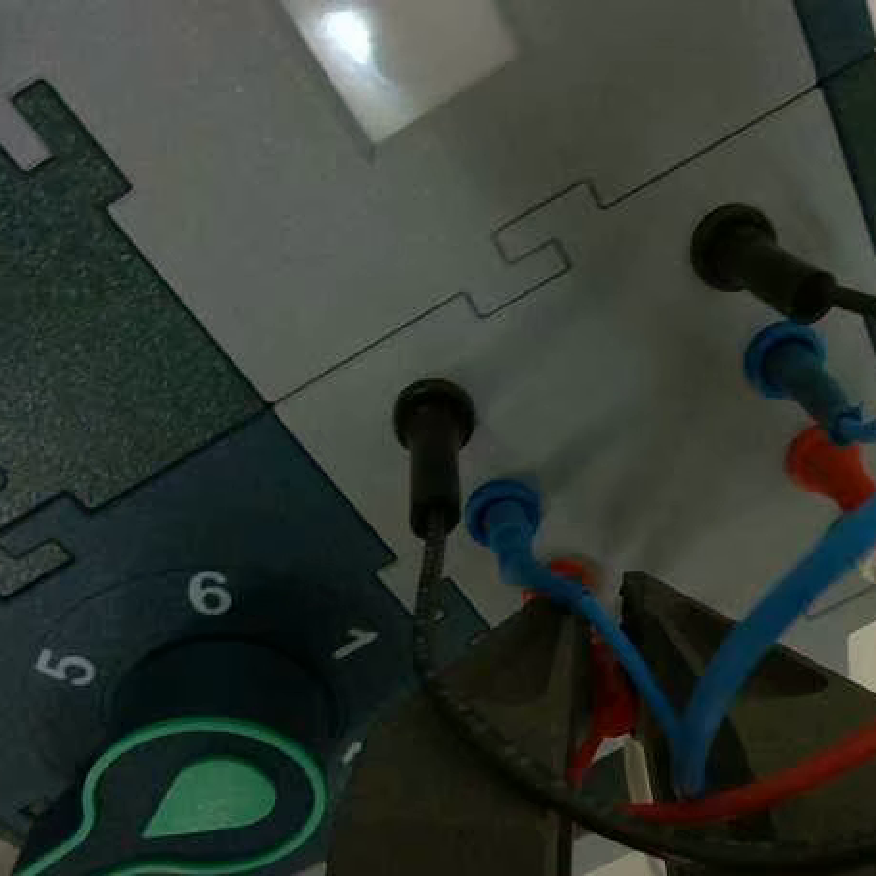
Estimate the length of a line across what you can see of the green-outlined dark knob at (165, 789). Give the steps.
True size ≈ 4.1 cm
Edges: (144, 662), (180, 872)
Size in pixels = √((180 − 144)² + (872 − 662)²) = 213 px
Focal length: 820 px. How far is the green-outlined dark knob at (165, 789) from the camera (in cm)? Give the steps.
Distance from the camera = focal length × true size ÷ size in pixels = 820 × 4.1 ÷ 213 = 15.8 cm
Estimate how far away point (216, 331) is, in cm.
12.6
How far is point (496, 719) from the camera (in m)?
0.083
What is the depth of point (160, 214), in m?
0.116
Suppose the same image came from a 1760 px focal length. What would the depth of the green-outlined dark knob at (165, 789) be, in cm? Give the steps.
Distance from the camera = focal length × true size ÷ size in pixels = 1760 × 4.1 ÷ 213 = 33.9 cm
